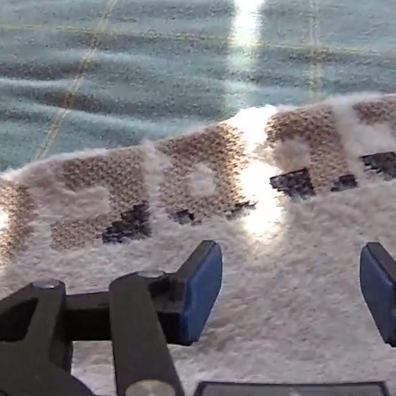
Looking through the camera, the spot at pixel (19, 201) is about 26.2 cm away.
The teal blanket at (103, 53) has a depth from the camera of 32.6 cm.
Of the green plaid blanket at (167, 41) and the spot at pixel (253, 151), the camera is farther from the green plaid blanket at (167, 41).
In camera coordinates, the spot at pixel (329, 343) has a depth of 19.1 cm.
